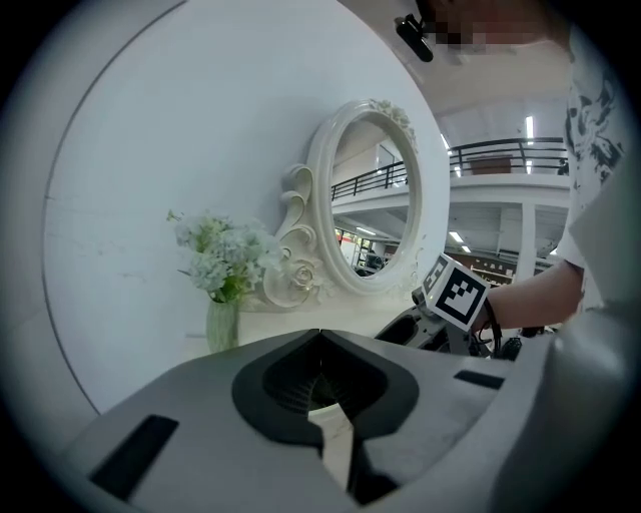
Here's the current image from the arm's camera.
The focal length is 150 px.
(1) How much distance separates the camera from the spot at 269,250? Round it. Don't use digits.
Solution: Twenty-one centimetres.
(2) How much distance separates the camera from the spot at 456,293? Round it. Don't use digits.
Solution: Fourteen centimetres.
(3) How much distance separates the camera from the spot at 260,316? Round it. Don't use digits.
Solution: Thirty centimetres.
